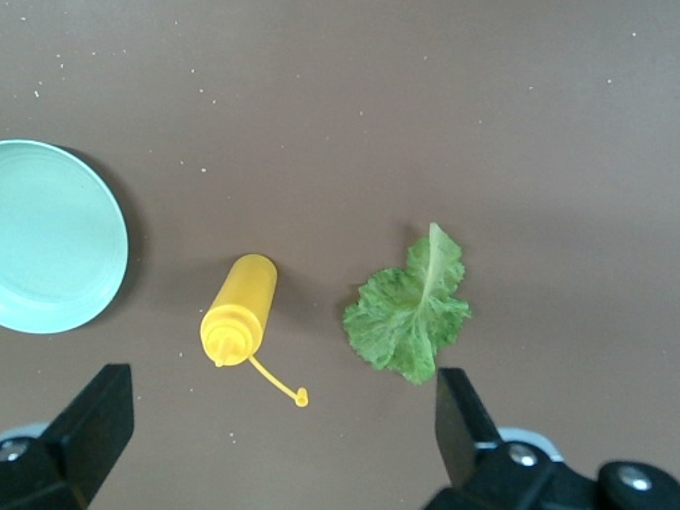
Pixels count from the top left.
Query: Would it be a mistake to describe the bottle seen at (238, 309) as being to the right of the lettuce seen at (410, 312) in this photo?
Result: yes
Query: Pulling a string tight with the lettuce seen at (410, 312) as the anchor and the bottle seen at (238, 309) as the far end, which way does it stretch in the image, left or right?
Result: left
